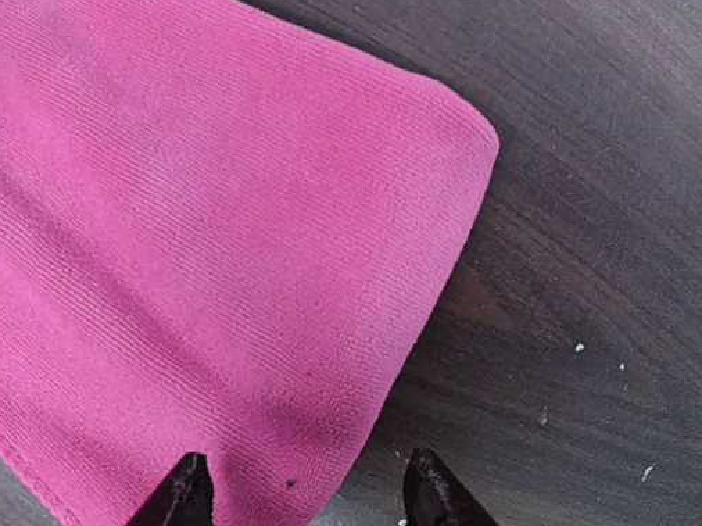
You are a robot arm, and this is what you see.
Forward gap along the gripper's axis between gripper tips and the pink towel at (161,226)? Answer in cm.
4.1 cm.
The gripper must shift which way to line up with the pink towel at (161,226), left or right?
Left.
